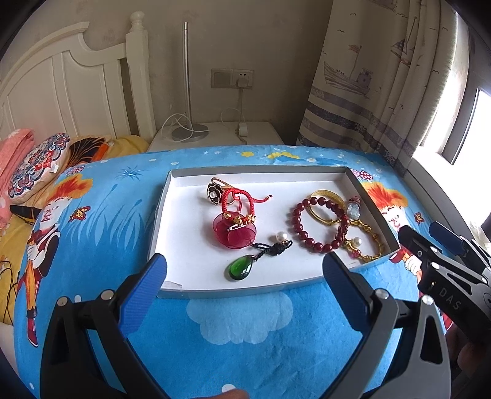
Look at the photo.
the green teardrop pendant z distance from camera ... 18.2 centimeters
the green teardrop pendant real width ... 2.0 centimeters
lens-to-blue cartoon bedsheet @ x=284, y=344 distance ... 13.7 centimeters
